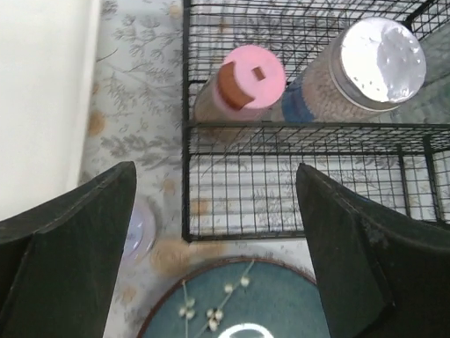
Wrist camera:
If the perforated silver lid at (380, 62) were exchanged with the pink cap at (248, 79), would the perforated silver lid at (380, 62) have to travel leftward in the camera's view? Answer: yes
If you stood in front of the camera, facing it, which way, left or right, would you turn your head to look straight at the white tub at (15, 48)? Answer: right
Suppose the frame were flipped horizontally; would the perforated silver lid at (380, 62) then be leftward of the pink cap at (248, 79)? Answer: yes
Would tapping the white tub at (15, 48) from the right move it closer to the middle of the image? Answer: no
